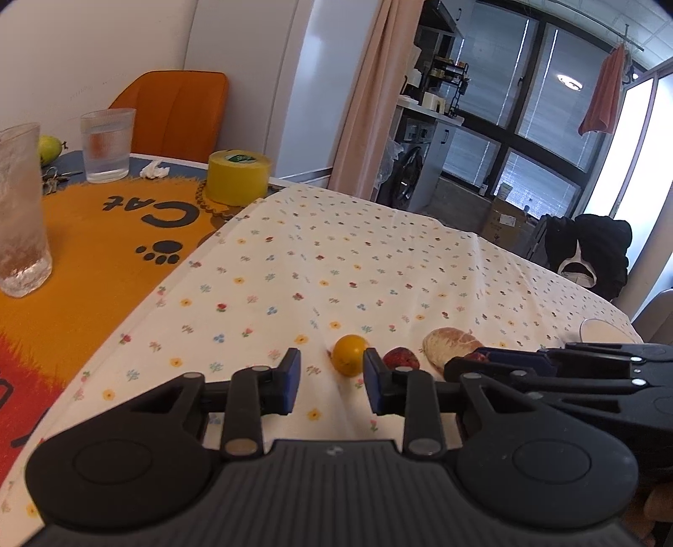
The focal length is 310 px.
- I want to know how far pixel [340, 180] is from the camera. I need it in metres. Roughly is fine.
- ~1.15 m
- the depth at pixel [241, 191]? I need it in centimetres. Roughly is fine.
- ~35 cm
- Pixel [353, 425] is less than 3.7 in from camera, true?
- no
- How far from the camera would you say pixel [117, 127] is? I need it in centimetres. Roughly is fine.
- ~31 cm
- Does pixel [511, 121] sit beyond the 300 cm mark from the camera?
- no
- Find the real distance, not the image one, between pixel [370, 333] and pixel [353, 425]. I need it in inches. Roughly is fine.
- ~3 in
